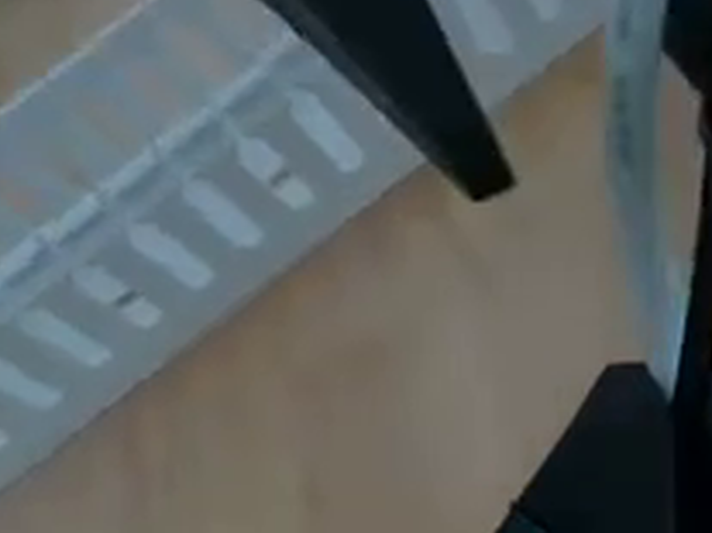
(1) Check whether the distance from the camera to the spot at (617, 273) exceeds 6 in.
Solution: Yes
(2) Check whether the distance from the camera to the spot at (259, 311) exceeds 7 in.
Solution: Yes
(3) Check whether the distance from the camera to the spot at (263, 490) exceeds 6.7 in.
Solution: Yes
(4) Check whether the distance from the camera to the spot at (555, 404) exceeds 10 in.
Solution: No
